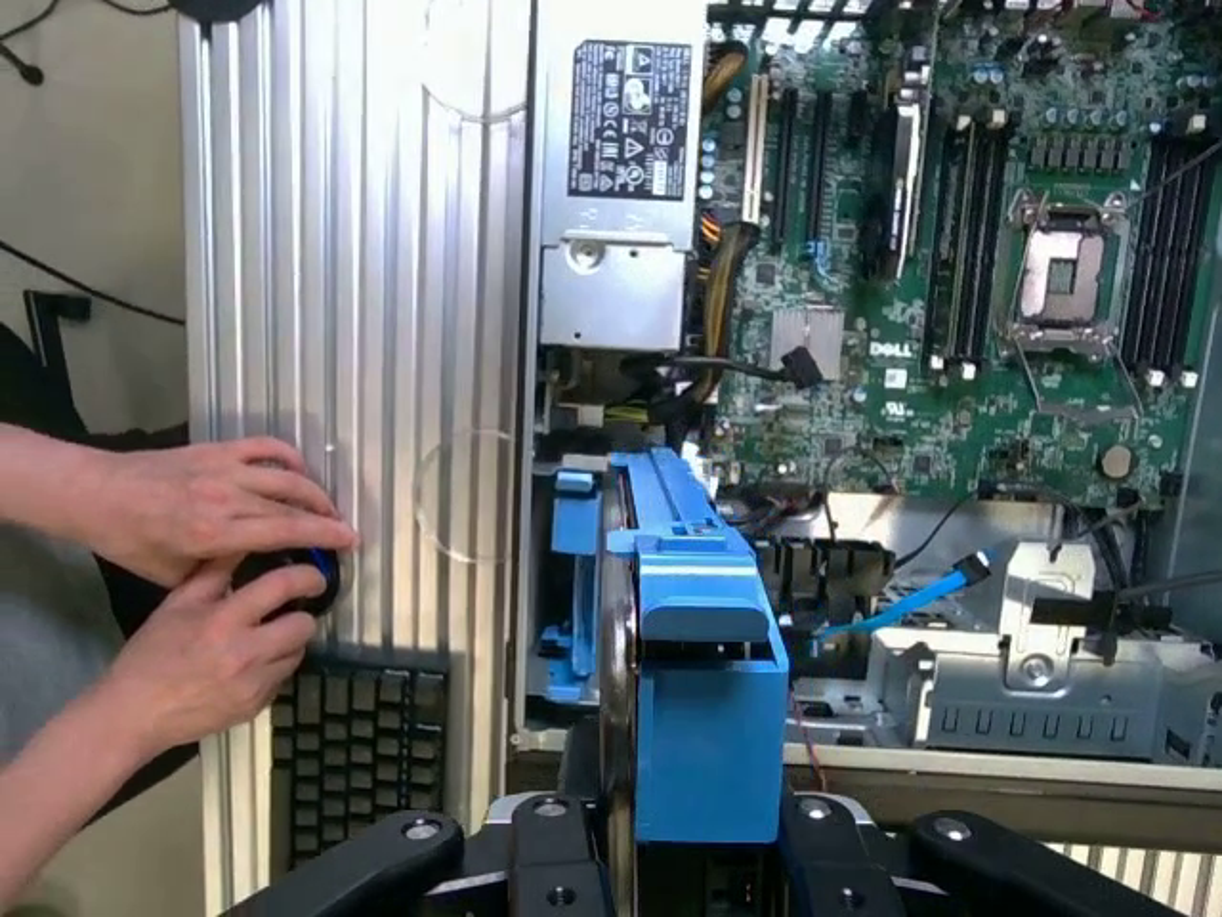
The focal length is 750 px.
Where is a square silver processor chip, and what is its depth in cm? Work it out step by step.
Pixel: (812, 325)
Edge pixels: (772, 340), (841, 344)
Size in pixels = √((841 − 772)² + (344 − 340)²) = 69 px
Actual size ≈ 4.2 cm
Distance = focal length × actual size / size in pixels = 750 × 4.2 / 69 = 45.7 cm
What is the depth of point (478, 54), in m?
0.484
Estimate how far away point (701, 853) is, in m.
0.099
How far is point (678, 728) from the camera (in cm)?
9.5
